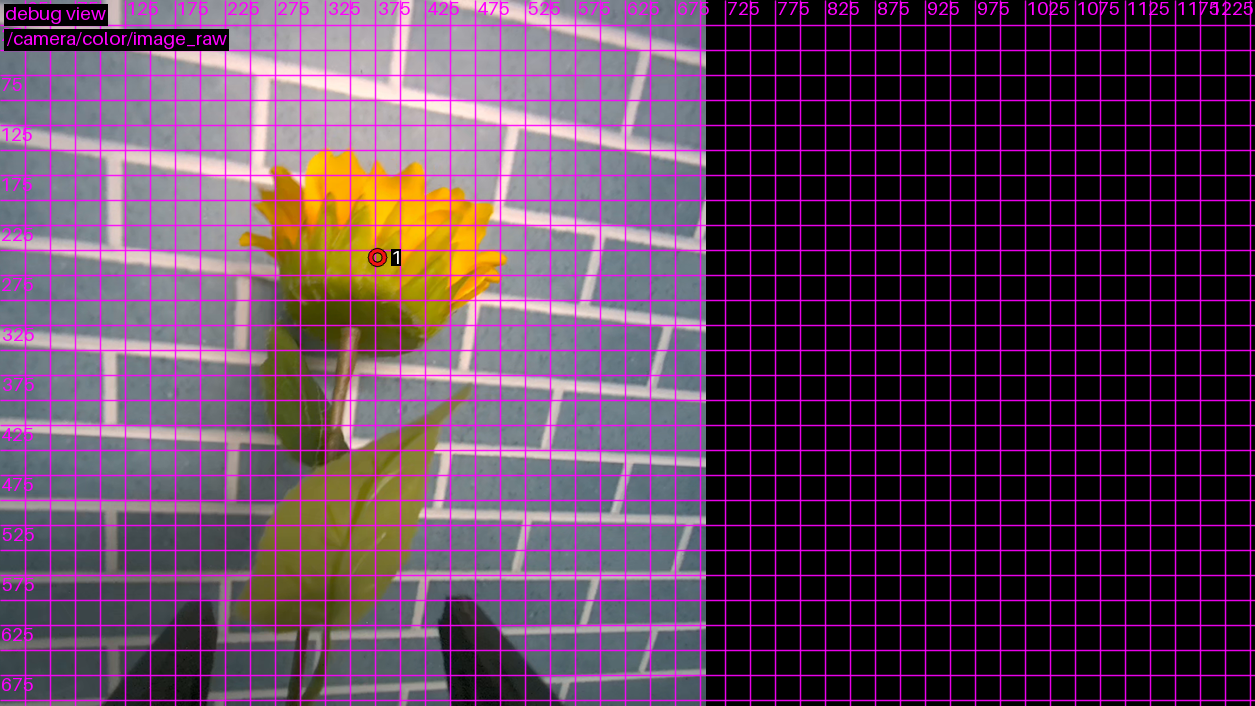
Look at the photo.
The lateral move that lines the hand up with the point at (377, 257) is 15mm to the right.
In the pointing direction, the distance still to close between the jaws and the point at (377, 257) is 63mm.
